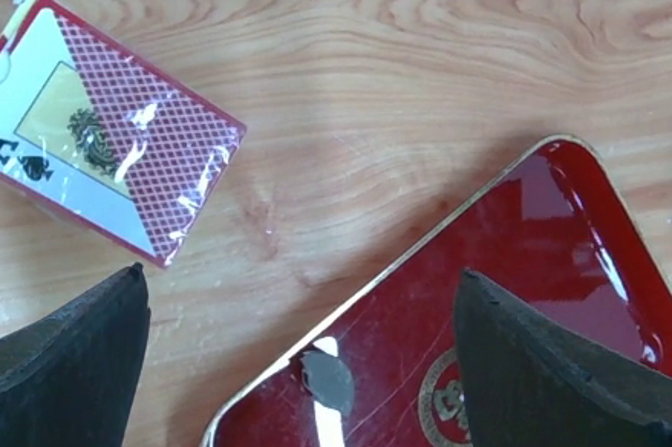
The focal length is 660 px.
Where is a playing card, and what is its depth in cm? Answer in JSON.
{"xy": [75, 121], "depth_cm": 24.0}
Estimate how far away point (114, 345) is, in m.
0.120
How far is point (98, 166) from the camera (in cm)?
24.2
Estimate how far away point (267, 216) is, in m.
0.286
